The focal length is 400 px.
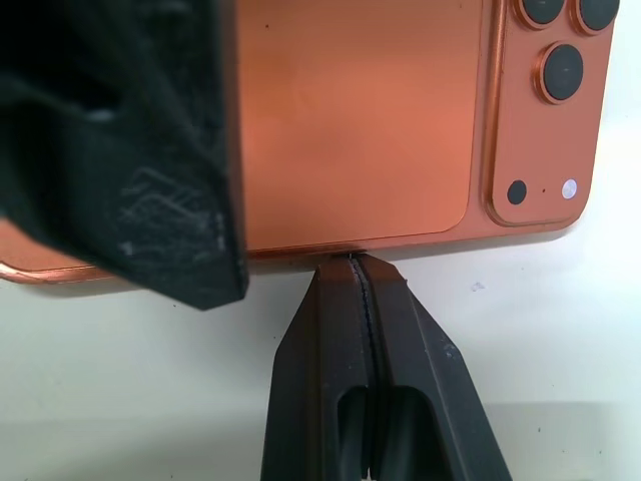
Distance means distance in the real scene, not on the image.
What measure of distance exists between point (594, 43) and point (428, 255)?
0.069 metres

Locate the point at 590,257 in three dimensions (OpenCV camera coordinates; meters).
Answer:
(0.093, 0.006, 0.132)

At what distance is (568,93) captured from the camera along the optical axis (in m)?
0.100

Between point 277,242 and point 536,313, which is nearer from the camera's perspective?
point 277,242

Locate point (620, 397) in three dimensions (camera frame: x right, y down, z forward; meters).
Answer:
(0.100, 0.052, 0.128)

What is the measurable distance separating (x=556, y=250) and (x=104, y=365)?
0.446 feet

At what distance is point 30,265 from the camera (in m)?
0.079

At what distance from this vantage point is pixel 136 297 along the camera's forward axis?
0.094 metres

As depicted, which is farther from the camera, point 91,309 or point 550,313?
point 550,313

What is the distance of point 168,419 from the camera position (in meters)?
0.091

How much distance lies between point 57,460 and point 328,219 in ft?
0.260

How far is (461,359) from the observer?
0.064 meters

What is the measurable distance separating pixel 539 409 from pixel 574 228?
0.060 meters

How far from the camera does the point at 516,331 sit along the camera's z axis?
11.9 centimetres

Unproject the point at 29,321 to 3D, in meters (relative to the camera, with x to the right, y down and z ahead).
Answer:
(-0.064, 0.018, 0.087)

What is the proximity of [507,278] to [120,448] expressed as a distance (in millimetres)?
115

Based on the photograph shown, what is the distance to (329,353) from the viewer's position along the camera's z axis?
6.0 centimetres

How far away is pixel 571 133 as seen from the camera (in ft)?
0.344

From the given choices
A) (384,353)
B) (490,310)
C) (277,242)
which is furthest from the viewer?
(490,310)

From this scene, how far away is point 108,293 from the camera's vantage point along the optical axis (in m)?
0.090

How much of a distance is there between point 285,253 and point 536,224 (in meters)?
0.073

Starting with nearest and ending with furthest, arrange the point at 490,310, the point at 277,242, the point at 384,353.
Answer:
1. the point at 384,353
2. the point at 277,242
3. the point at 490,310
